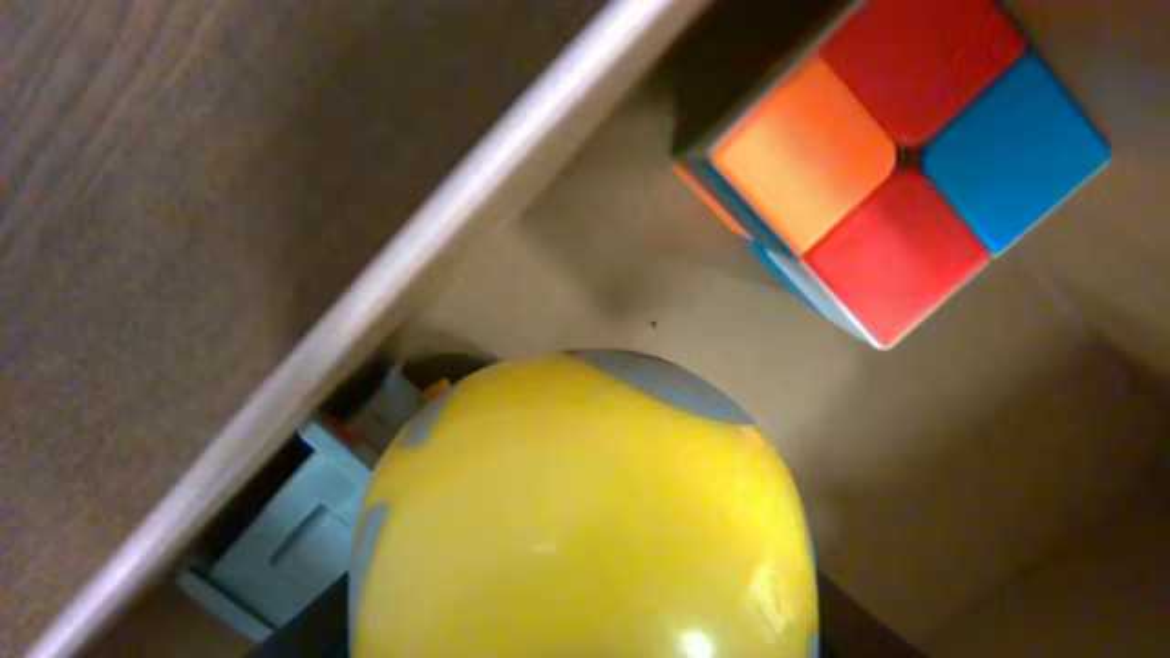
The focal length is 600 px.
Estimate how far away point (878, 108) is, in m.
0.09
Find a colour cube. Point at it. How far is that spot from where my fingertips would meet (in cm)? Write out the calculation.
Where the fingertips would meet: at (582, 541), depth: about 9.5 cm
Colour cube: at (900, 147), depth: about 9.6 cm
Ahead = object depth - fingertip depth = 9.6 - 9.5 = 0.1 cm
Right of the fingertips: about 5.2 cm
Down from the fingertips: about -6.4 cm
Total distance = sqrt(ahead^2 + right^2 + down^2) = sqrt(0.1^2 + 5.2^2 + (-6.4)^2) = 8.2 cm
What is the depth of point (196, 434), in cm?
17.3
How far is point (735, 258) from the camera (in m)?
0.15
